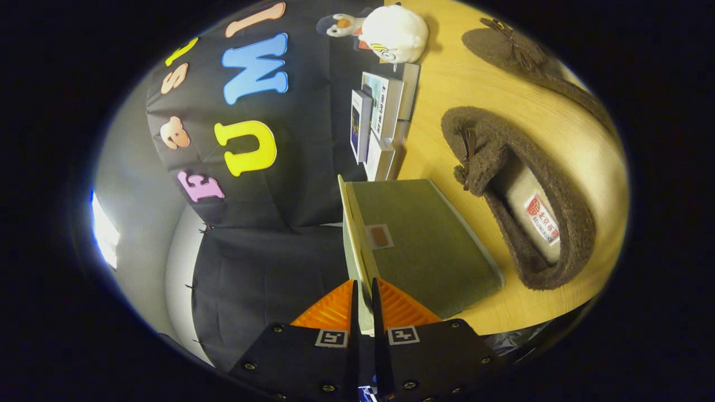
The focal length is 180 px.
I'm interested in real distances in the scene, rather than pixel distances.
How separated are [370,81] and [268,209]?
97.8cm

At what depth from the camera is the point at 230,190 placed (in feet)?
2.893

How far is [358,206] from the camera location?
25.1 centimetres

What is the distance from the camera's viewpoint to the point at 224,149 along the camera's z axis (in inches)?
27.00

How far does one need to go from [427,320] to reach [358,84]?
825 mm

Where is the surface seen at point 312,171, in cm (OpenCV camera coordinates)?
(-25.8, -21.6, 90.6)

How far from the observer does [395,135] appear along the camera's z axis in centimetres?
40.9

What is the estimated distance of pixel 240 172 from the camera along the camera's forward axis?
81.5 cm

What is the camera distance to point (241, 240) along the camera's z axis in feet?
3.209

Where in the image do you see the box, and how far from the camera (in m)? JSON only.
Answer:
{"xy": [424, 245], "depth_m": 0.206}

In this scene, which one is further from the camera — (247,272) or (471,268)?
(247,272)

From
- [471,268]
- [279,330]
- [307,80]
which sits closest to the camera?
[279,330]

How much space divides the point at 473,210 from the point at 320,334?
0.280 metres

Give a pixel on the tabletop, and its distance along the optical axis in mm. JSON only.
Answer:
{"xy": [447, 84], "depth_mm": 218}

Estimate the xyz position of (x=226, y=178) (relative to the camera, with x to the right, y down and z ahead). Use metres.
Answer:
(-0.770, -0.190, 0.818)

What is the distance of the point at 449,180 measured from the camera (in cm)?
30.5

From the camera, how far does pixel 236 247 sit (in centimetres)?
93.7

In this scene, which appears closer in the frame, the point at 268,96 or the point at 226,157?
the point at 268,96

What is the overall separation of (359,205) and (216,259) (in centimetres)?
114.5
